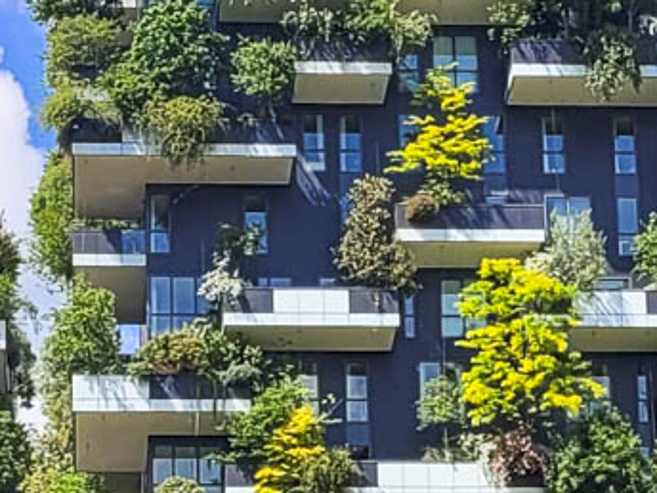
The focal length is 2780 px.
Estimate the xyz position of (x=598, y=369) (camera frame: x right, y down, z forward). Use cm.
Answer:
(531, 242, 5462)

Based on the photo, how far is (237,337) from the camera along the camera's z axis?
52679 millimetres

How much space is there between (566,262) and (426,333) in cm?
326

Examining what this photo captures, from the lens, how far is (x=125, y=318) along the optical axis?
186ft

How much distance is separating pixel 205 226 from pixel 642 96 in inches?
359

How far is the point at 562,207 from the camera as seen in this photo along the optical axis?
181ft

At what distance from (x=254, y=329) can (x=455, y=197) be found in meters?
4.72

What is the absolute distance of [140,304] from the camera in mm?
56334

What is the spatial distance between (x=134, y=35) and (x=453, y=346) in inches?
345

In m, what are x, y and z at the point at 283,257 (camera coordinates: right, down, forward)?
(-0.88, 0.21, 54.53)

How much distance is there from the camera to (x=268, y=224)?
54657 millimetres

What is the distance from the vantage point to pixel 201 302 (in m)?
54.0

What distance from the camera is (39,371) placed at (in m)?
59.1

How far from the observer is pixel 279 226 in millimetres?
54688

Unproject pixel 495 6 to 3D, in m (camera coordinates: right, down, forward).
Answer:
(3.32, -4.76, 55.27)

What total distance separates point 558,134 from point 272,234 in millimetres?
6197

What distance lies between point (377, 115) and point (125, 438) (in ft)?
26.9

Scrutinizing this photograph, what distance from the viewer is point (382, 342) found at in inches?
2113
